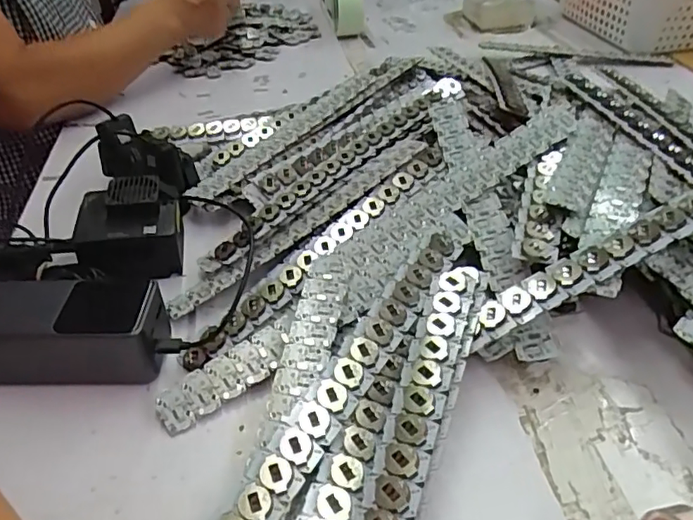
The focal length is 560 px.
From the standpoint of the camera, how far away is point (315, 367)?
348 mm

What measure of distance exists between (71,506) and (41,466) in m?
0.04

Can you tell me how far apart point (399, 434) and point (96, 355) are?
0.643 feet

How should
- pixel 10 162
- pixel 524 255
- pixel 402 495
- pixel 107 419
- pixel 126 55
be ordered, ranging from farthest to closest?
1. pixel 10 162
2. pixel 126 55
3. pixel 524 255
4. pixel 107 419
5. pixel 402 495

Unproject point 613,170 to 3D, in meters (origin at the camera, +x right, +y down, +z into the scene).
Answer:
(0.202, -0.068, 0.438)

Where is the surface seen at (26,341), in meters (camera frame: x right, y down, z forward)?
(-0.202, 0.052, 0.343)

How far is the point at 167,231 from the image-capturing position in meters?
0.43

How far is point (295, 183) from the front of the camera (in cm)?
48.0

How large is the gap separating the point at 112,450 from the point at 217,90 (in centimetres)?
53.3

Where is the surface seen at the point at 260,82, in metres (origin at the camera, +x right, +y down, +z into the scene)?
(-0.115, -0.238, 0.746)

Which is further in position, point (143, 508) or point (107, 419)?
point (107, 419)

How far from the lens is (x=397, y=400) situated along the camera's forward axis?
0.33 m

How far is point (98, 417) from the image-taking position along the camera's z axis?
35.0 cm

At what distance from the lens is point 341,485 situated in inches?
11.68

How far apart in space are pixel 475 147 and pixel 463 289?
0.16m

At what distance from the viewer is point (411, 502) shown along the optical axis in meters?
0.28

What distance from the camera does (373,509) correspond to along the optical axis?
28.2cm

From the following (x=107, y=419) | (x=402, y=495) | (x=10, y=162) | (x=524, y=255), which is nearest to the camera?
(x=402, y=495)

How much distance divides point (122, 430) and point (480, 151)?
1.113ft

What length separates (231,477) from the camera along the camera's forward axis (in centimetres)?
31.6

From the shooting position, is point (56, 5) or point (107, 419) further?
point (56, 5)

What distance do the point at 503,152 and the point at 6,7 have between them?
618 mm

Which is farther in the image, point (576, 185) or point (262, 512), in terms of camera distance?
point (576, 185)
